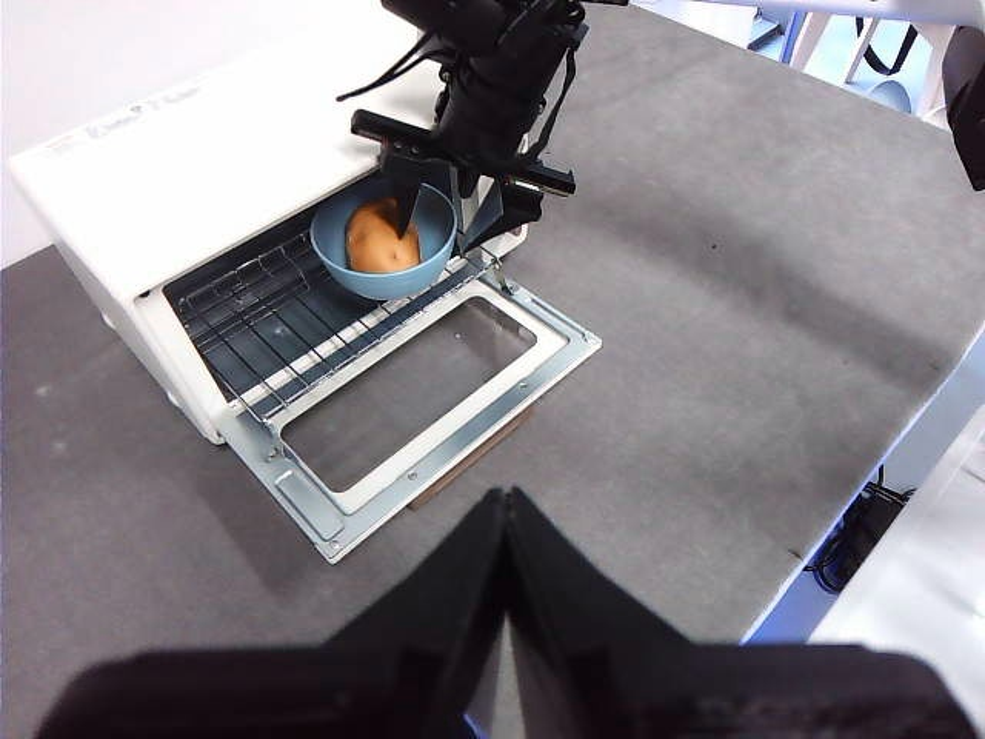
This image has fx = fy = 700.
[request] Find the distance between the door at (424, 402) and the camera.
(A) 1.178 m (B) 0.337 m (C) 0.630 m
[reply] (C) 0.630 m
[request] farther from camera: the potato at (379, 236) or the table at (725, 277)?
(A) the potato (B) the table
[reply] (B) the table
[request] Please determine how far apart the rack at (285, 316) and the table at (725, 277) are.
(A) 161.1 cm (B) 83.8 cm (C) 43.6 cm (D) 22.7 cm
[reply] (C) 43.6 cm
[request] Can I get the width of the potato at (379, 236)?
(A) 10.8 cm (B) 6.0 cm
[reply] (B) 6.0 cm
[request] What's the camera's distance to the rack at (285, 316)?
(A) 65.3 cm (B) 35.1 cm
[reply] (A) 65.3 cm
